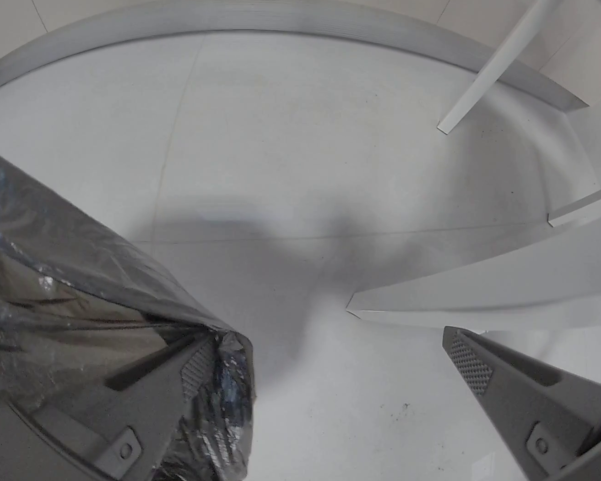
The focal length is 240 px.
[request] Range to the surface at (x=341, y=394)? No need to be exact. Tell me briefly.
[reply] About 10 in.
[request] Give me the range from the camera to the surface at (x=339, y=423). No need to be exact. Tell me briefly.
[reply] Close to 10 in.
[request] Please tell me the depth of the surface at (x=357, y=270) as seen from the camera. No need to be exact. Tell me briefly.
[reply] About 12 in.
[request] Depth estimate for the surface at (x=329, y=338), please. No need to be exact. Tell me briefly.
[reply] It's roughly 11 in from the lens.
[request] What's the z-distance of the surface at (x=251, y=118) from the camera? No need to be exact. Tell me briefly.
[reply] That's 13 in.
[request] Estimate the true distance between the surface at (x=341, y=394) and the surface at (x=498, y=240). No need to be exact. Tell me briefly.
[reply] I'd say 14 in.
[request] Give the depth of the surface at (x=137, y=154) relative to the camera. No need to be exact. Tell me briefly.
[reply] The camera is 12 in from the surface at (x=137, y=154).
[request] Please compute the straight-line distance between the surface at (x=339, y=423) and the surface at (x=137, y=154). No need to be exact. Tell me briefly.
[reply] I get 18 in.
